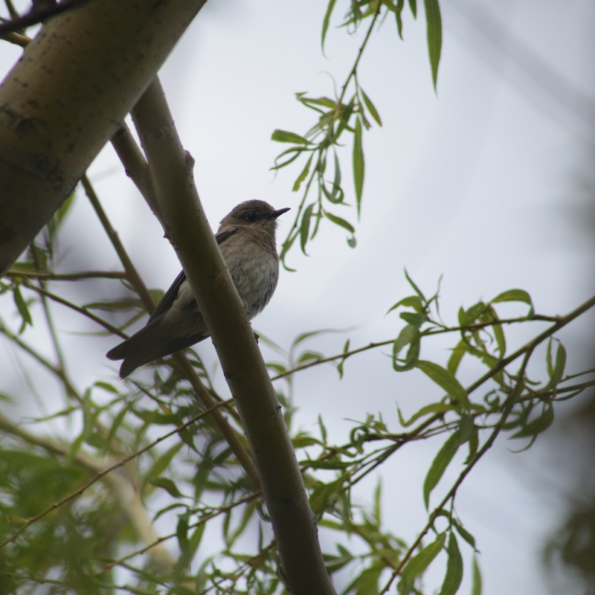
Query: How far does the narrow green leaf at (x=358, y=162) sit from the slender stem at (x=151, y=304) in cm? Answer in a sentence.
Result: The distance of the slender stem at (x=151, y=304) from the narrow green leaf at (x=358, y=162) is about 12.4 centimetres.
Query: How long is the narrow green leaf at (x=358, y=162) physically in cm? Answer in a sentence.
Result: The longest side of the narrow green leaf at (x=358, y=162) is approximately 4.7 centimetres.
